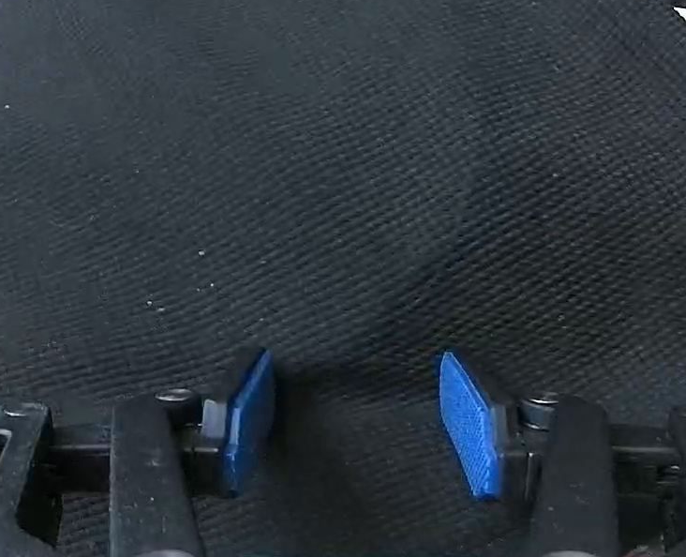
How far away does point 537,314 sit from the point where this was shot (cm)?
15.8 cm
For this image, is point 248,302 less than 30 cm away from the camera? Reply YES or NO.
YES
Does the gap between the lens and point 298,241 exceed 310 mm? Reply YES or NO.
NO
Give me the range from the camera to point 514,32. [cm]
18.2 cm
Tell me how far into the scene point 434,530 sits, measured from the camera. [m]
0.140 m
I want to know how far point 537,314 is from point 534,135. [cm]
4.7 cm
